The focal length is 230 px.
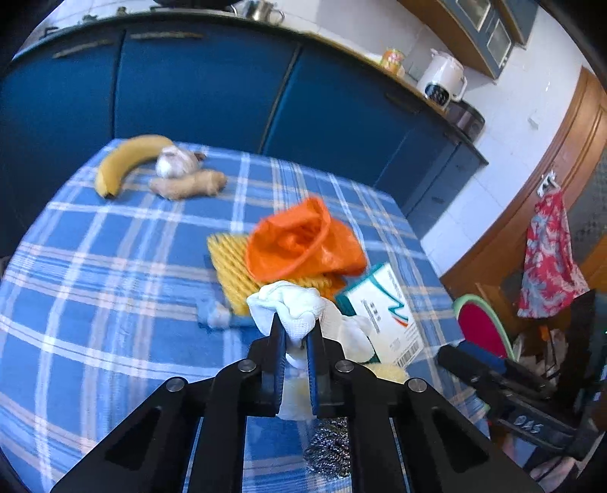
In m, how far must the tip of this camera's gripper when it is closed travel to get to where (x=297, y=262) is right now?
0.041

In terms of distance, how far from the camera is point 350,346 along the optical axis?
0.114m

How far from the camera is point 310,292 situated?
0.122 meters

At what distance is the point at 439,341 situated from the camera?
0.758 feet

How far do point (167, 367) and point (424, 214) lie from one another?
137.0cm

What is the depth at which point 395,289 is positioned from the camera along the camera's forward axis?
0.177 meters

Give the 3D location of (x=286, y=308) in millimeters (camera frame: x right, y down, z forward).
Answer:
(-6, 25, 116)

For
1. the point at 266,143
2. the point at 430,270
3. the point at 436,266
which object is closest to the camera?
the point at 430,270

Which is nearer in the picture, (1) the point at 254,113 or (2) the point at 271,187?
(2) the point at 271,187

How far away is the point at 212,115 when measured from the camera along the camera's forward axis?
1.395 ft

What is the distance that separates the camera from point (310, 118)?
0.522 m

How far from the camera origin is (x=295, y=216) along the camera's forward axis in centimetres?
16.8

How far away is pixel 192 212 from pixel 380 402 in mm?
237

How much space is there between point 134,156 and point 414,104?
30.20 inches

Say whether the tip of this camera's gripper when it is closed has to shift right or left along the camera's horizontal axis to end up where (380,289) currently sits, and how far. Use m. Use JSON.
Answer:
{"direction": "right", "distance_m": 0.062}

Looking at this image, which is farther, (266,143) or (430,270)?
(266,143)

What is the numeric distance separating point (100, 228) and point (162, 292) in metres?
0.104

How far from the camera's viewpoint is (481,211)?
3.436ft

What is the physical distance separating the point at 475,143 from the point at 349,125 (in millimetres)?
1054

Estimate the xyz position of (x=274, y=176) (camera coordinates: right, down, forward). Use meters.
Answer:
(-0.035, -0.120, 0.324)

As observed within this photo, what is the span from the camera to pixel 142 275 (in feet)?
0.532

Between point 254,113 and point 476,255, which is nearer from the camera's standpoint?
point 254,113

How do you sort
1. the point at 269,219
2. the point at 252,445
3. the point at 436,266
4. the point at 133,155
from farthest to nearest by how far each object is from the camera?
the point at 436,266, the point at 133,155, the point at 269,219, the point at 252,445

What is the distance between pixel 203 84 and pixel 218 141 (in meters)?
0.154

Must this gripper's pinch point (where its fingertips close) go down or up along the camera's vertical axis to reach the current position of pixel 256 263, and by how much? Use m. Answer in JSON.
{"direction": "up", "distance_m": 0.032}

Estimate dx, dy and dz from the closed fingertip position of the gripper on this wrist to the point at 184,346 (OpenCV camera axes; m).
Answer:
(-0.080, 0.027, 0.012)

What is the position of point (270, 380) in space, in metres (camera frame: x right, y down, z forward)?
(-0.009, 0.040, 0.069)
